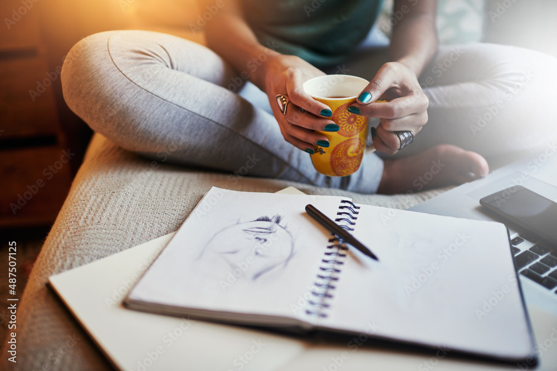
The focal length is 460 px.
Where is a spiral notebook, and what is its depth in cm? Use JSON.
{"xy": [341, 279], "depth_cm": 45.6}
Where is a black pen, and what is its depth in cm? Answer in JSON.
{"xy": [338, 231], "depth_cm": 50.5}
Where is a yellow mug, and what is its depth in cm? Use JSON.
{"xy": [346, 121], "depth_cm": 59.1}
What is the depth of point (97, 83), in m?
0.663
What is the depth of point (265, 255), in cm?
49.6
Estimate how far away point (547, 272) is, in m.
0.482
